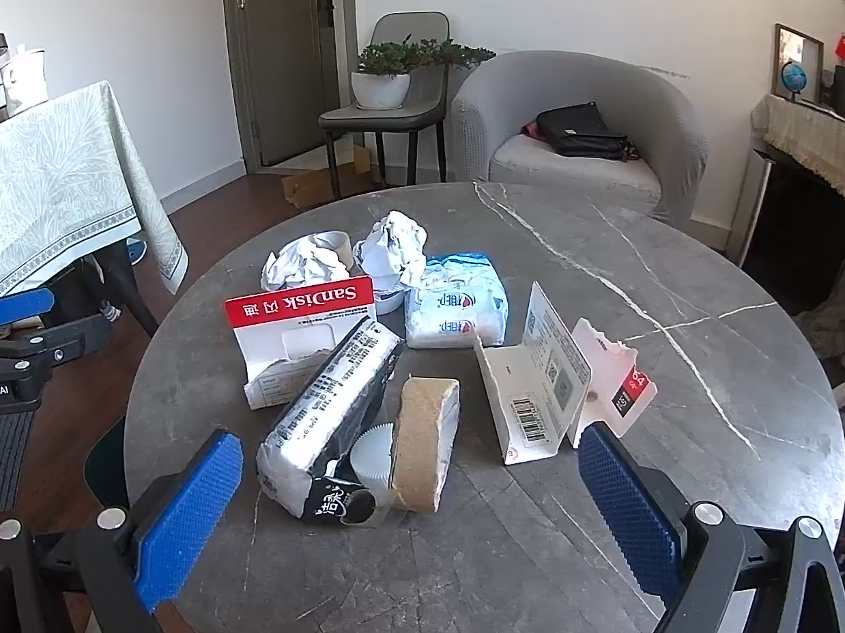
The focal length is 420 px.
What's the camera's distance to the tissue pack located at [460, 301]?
23.8cm
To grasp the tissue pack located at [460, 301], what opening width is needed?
5.8cm
